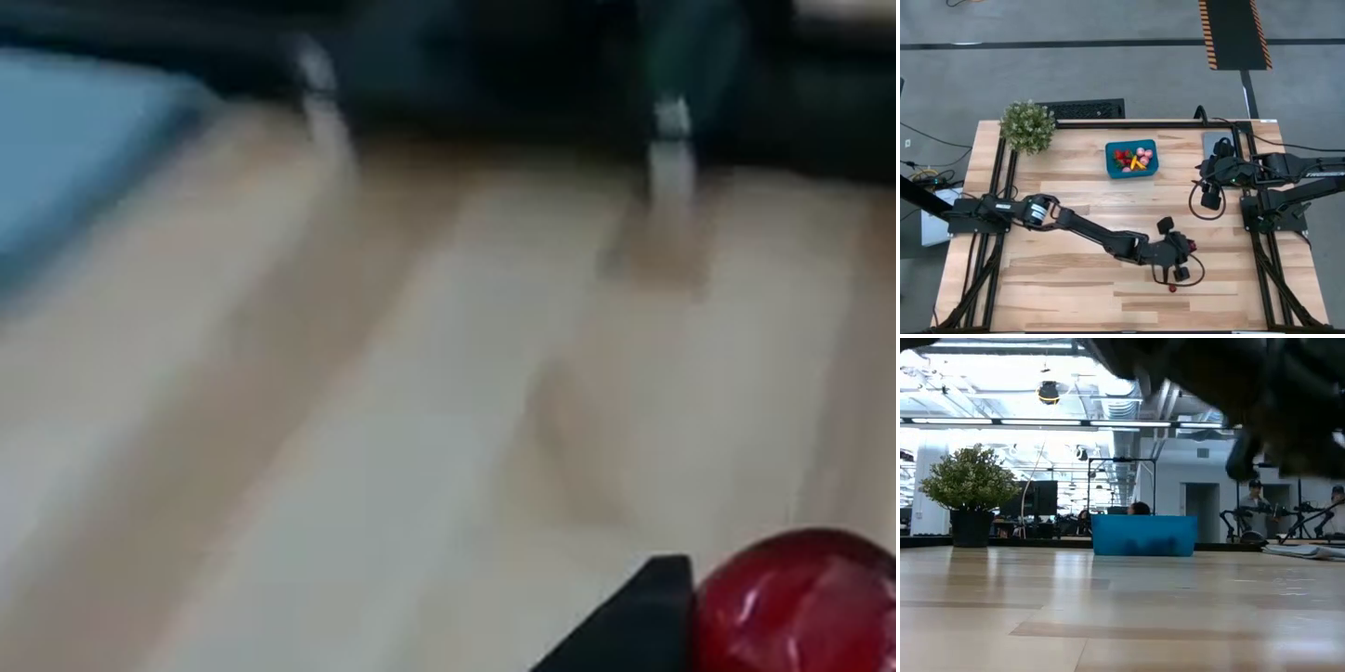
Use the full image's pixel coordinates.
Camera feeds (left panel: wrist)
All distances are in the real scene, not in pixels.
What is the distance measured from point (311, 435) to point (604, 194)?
11.7cm

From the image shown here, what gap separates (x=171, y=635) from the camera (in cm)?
22.6

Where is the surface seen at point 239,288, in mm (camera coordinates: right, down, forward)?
(-52, -12, 312)

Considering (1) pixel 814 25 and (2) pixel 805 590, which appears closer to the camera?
(2) pixel 805 590

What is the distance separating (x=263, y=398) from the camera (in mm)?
277

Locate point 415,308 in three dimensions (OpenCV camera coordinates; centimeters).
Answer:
(-0.7, -0.7, 29.6)

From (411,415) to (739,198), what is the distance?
12.1 cm

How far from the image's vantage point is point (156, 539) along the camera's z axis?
246 millimetres

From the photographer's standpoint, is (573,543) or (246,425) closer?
(573,543)

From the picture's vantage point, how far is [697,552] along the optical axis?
0.722ft

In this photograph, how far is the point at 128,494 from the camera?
0.258 m

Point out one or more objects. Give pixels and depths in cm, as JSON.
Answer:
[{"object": "round dark red cherry", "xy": [814, 653], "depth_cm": 8.2}]

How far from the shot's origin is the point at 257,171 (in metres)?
0.359

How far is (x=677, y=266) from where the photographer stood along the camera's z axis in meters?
0.295

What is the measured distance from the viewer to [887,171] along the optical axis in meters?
0.309

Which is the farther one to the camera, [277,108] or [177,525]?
[277,108]

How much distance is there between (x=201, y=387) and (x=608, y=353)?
9.7cm

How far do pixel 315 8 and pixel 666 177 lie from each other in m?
0.177
